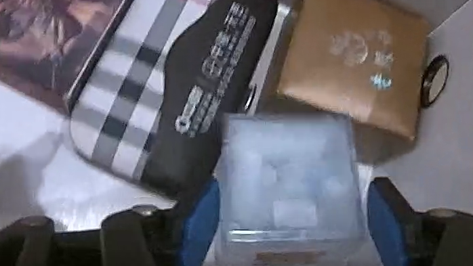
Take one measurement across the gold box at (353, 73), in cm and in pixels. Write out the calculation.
Physical span ≈ 5.1 cm
Edge pixels: (285, 49), (419, 97)
Span in pixels = √((419 - 285)² + (97 - 49)²) = 142 px
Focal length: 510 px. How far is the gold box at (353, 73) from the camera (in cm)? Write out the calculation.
Distance = focal length · physical span / span in pixels = 510 · 5.1 / 142 = 18.3 cm
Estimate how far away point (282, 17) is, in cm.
20.5
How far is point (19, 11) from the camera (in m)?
0.158
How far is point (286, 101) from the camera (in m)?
0.167
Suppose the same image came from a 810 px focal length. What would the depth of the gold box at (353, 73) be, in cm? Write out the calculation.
Distance = focal length · physical span / span in pixels = 810 · 5.1 / 142 = 29.1 cm
